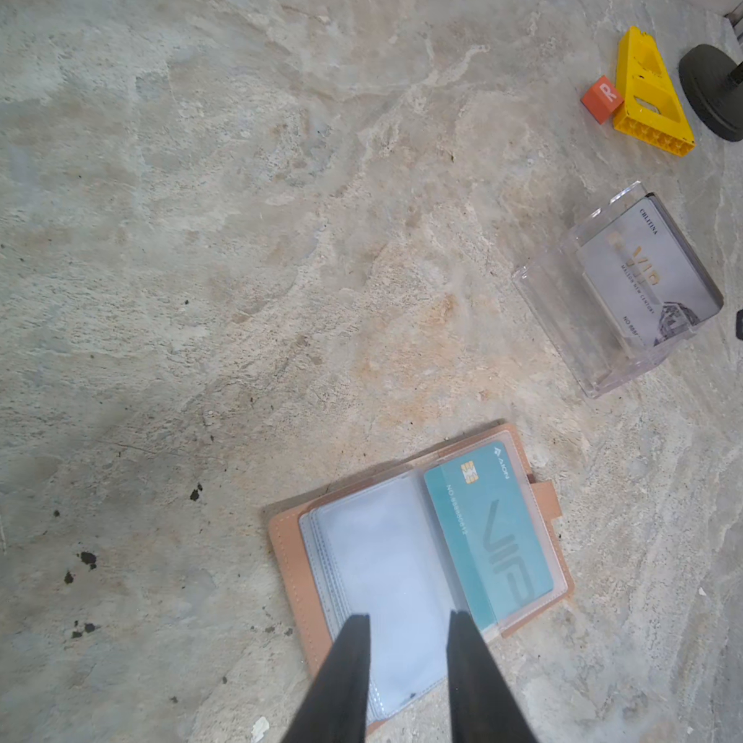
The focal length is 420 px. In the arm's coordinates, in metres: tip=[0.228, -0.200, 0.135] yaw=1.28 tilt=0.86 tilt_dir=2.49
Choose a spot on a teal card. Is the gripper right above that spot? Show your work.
Teal card: pixel (491, 533)
Spot straight below the gripper: (322, 582)
Offset right in the picture ≈ 0.093 m
Offset up in the picture ≈ 0.020 m
Picture right, in the arm's axes = (cos(yaw), sin(yaw)) = (cos(1.28), sin(1.28)) = (0.287, 0.958)
Picture up, in the arm's axes = (-sin(yaw), cos(yaw)) = (-0.958, 0.287)
Move = offset right · picture right + offset up · picture up = 0.093 · (0.287, 0.958) + 0.020 · (-0.958, 0.287) = (0.008, 0.095) m
New position = tip + move = (0.228, -0.200) + (0.008, 0.095) = (0.236, -0.105) m
Distance to move = √(0.008² + 0.095²) = 0.095 m
Lined up (within 0.02 m)? 0.095 ≥ 0.02, so no
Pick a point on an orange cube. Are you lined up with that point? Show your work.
Orange cube: pixel (602, 98)
Spot straight below the gripper: (322, 582)
Offset right in the picture ≈ 0.227 m
Offset up in the picture ≈ 0.374 m
Picture right, in the arm's axes = (cos(yaw), sin(yaw)) = (cos(1.28), sin(1.28)) = (0.287, 0.958)
Picture up, in the arm's axes = (-sin(yaw), cos(yaw)) = (-0.958, 0.287)
Move = offset right · picture right + offset up · picture up = 0.227 · (0.287, 0.958) + 0.374 · (-0.958, 0.287) = (-0.293, 0.325) m
New position = tip + move = (0.228, -0.200) + (-0.293, 0.325) = (-0.065, 0.125) m
Distance to move = √((-0.293)² + 0.325²) = 0.438 m
Lined up (within 0.02 m)? 0.438 ≥ 0.02, so no
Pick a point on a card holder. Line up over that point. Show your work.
Card holder: pixel (382, 579)
Spot straight below the gripper: (322, 582)
Offset right in the picture ≈ 0.029 m
Offset up in the picture ≈ 0.000 m
Picture right, in the arm's axes = (cos(yaw), sin(yaw)) = (cos(1.28), sin(1.28)) = (0.287, 0.958)
Picture up, in the arm's axes = (-sin(yaw), cos(yaw)) = (-0.958, 0.287)
Move = offset right · picture right + offset up · picture up = 0.029 · (0.287, 0.958) + 0.000 · (-0.958, 0.287) = (0.008, 0.028) m
New position = tip + move = (0.228, -0.200) + (0.008, 0.028) = (0.236, -0.172) m
Distance to move = √(0.008² + 0.028²) = 0.029 m
Lined up to begin with (within 0.02 m)? 0.029 ≥ 0.02, so no
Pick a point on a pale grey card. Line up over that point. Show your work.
Pale grey card: pixel (644, 277)
Spot straight below the gripper: (322, 582)
Offset right in the picture ≈ 0.202 m
Offset up in the picture ≈ 0.176 m
Picture right, in the arm's axes = (cos(yaw), sin(yaw)) = (cos(1.28), sin(1.28)) = (0.287, 0.958)
Picture up, in the arm's axes = (-sin(yaw), cos(yaw)) = (-0.958, 0.287)
Move = offset right · picture right + offset up · picture up = 0.202 · (0.287, 0.958) + 0.176 · (-0.958, 0.287) = (-0.111, 0.244) m
New position = tip + move = (0.228, -0.200) + (-0.111, 0.244) = (0.117, 0.044) m
Distance to move = √((-0.111)² + 0.244²) = 0.268 m
Lined up to begin with (within 0.02 m)? 0.268 ≥ 0.02, so no
